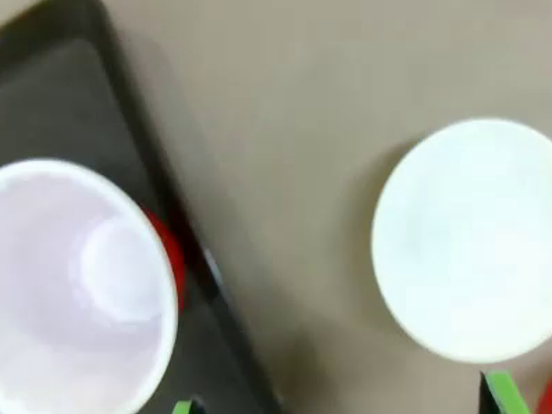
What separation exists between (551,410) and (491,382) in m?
0.18

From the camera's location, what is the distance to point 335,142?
0.27 meters

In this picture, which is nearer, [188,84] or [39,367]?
[39,367]

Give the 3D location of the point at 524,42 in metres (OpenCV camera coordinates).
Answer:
(0.145, -0.097, 0.260)

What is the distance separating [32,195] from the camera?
0.18 metres

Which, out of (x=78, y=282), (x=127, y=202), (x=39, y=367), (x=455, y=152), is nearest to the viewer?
(x=127, y=202)

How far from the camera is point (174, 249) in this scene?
24.0 centimetres

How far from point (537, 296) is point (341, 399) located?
12.2 cm

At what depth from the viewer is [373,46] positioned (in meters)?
0.26

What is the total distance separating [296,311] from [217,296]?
44 millimetres

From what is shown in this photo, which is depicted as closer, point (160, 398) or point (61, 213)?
point (61, 213)

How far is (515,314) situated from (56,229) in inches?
8.93

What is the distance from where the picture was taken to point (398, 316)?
216 mm

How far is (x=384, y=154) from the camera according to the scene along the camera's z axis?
0.27m

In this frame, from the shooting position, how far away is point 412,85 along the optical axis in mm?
264

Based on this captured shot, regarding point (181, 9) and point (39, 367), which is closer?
point (39, 367)

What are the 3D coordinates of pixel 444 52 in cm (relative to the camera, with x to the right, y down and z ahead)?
(9.3, -8.7, 26.3)

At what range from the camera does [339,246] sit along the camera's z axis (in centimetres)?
26.7

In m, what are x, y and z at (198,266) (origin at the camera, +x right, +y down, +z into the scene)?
(-0.040, 0.030, 0.258)

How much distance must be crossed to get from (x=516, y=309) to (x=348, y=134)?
126 millimetres

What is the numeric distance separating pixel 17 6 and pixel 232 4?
0.461ft

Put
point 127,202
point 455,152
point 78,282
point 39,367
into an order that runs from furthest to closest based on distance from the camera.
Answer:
point 78,282 > point 455,152 > point 39,367 > point 127,202

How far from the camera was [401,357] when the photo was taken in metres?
0.27
